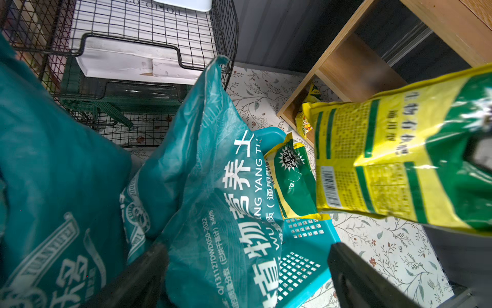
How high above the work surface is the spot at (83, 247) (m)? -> 0.246
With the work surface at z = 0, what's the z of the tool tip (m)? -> 0.271
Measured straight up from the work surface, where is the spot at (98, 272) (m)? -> 0.236
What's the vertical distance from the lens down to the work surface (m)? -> 0.373
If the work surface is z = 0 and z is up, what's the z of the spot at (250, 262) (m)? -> 0.229
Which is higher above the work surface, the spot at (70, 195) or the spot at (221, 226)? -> spot at (70, 195)
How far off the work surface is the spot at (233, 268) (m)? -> 0.229
